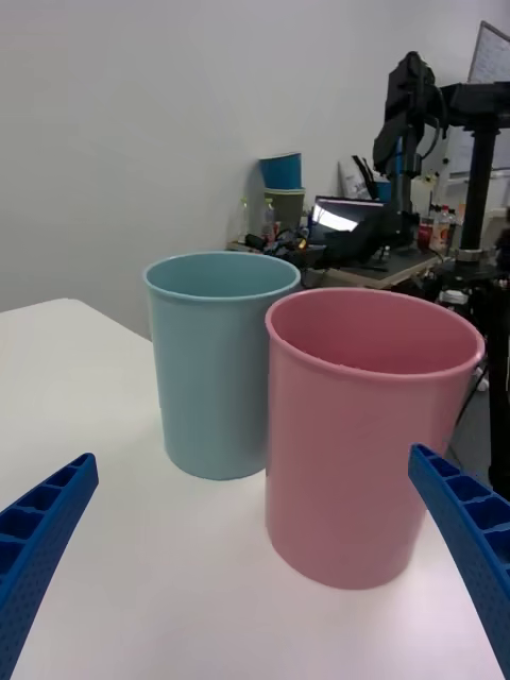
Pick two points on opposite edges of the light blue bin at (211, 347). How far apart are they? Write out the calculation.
Physical size ≈ 26.6 cm
Opposite edges: (222, 252), (222, 478)
Size in the image = 478 - 252 = 226 px
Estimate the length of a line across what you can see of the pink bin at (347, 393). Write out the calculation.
Physical size ≈ 26.3 cm
Opposite edges: (292, 564), (389, 293)
Size in the image = sqrt((389 - 292)^2 + (564 - 293)^2) = 288 px
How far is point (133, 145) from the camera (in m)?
1.48
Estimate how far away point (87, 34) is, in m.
1.26
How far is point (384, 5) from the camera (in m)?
2.25
